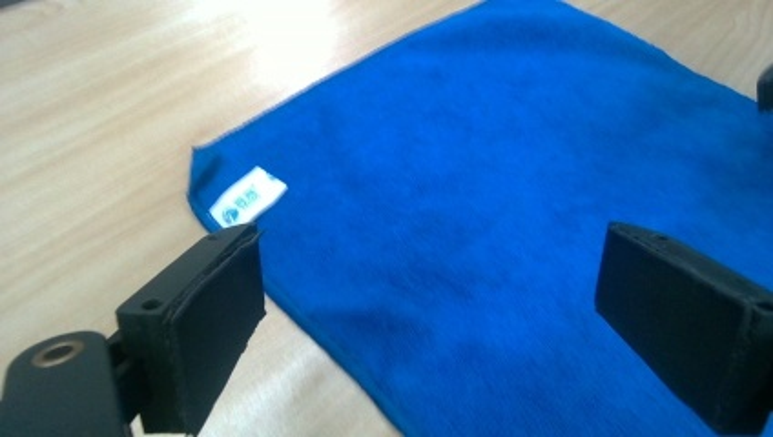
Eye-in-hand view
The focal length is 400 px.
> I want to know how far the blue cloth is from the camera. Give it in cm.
22.7 centimeters.
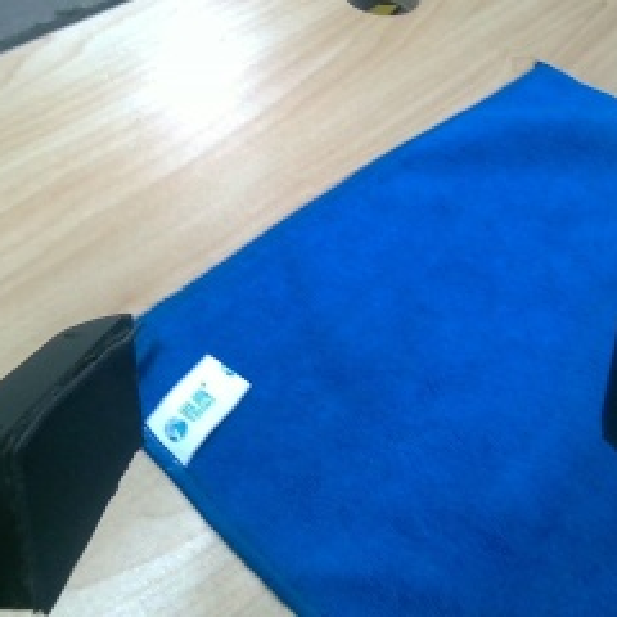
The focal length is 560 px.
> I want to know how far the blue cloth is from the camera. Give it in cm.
18.6 centimeters.
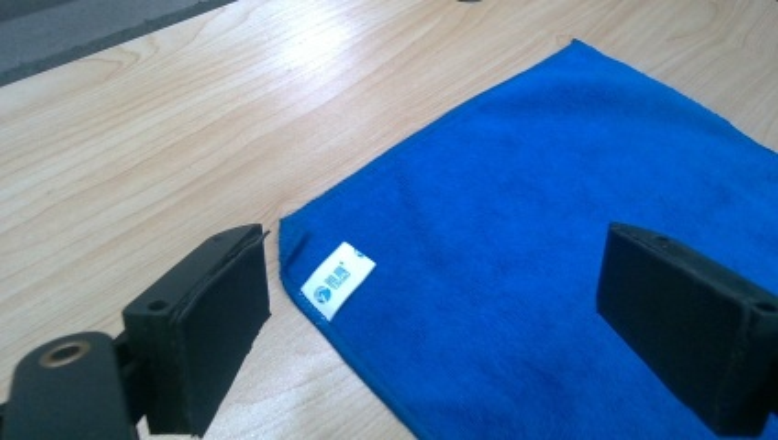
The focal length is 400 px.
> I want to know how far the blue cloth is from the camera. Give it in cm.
25.3 centimeters.
